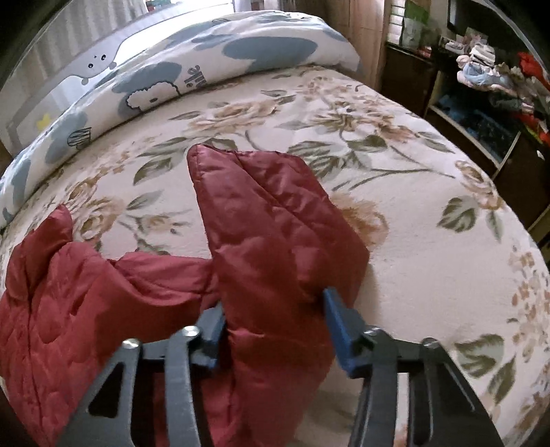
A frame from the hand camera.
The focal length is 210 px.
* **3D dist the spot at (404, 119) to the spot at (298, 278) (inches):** 13.7
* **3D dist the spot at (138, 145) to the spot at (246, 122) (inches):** 8.6
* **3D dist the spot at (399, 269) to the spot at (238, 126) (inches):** 12.0
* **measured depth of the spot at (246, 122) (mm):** 311
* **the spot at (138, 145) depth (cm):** 31.7
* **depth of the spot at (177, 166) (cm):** 26.4
